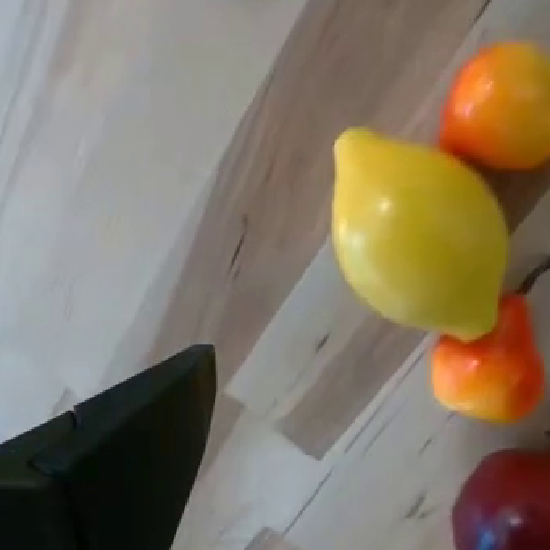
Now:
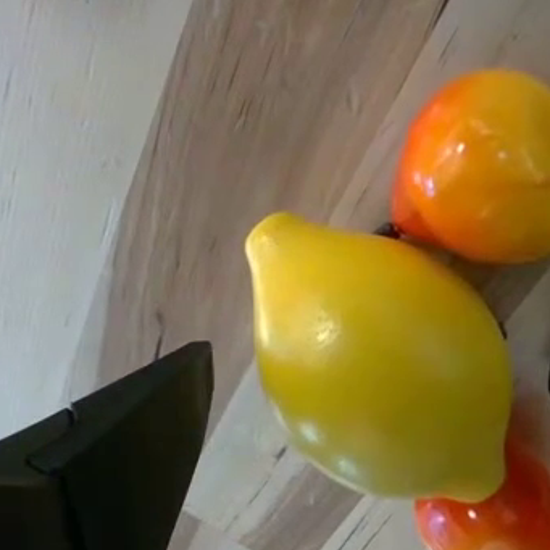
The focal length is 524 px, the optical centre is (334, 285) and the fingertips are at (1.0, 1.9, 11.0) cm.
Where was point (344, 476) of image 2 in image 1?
[391, 310]
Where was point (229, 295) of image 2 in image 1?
[304, 205]
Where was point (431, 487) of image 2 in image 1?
[447, 325]
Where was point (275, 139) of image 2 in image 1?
[361, 81]
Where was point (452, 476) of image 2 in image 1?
[463, 319]
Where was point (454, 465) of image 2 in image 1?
[462, 309]
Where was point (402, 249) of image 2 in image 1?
[444, 154]
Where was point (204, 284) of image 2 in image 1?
[286, 192]
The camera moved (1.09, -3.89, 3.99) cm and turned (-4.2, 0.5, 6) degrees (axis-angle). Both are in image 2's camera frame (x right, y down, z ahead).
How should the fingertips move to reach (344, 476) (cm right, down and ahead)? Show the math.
Match in image 1: (391, 310)
Lens distortion: small
Without the rotation = (391, 310) rotated by (4.2, -0.5, -6) degrees = (387, 266)
Parallax in y = 266 − 476 = -210 px
Pixels from centre = 266 − 285 = -19 px
Depth = (focal length × move down − pixels from centre × move ahead) / parallax = (524 × (-3.89) − (-19) × 3.99) / (-210) = (-2038.36 − (-75.81)) / (-210) = -1962.55 / (-210) = 9.3 cm
Right of the camera = (x − centre x) × depth / focal length = (344 − 334) × 9.3 / 524 = 0.2 cm
Down from the camera = (y − centre y) × depth / focal length = (476 − 285) × 9.3 / 524 = 3.4 cm
From the fingertips = (right, down, depth) − fingertips = (0.2, 3.4, 9.3) − (1.0, 1.9, 11.0) = (-0.8, 1.5, -1.7) cm
Between the fingers? yes
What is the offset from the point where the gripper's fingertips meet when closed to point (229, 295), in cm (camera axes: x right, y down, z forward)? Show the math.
Match in image 1: (304, 205)
Lens distortion: small
Without the rotation = (304, 205) rotated by (4.2, -0.5, -6) degrees = (289, 169)
Parallax in y = 169 − 295 = -126 px
Pixels from centre = 169 − 285 = -116 px
Depth = (focal length × move down − pixels from centre × move ahead) / parallax = (524 × (-3.89) − (-116) × 3.99) / (-126) = (-2038.36 − (-462.84)) / (-126) = -1575.52 / (-126) = 12.5 cm
Right of the camera = (x − centre x) × depth / focal length = (229 − 334) × 12.5 / 524 = -2.5 cm
Down from the camera = (y − centre y) × depth / focal length = (295 − 285) × 12.5 / 524 = 0.2 cm
From the fingertips = (right, down, depth) − fingertips = (-2.5, 0.2, 12.5) − (1.0, 1.9, 11.0) = (-3.5, -1.7, 1.5) cm
Between the fingers? no
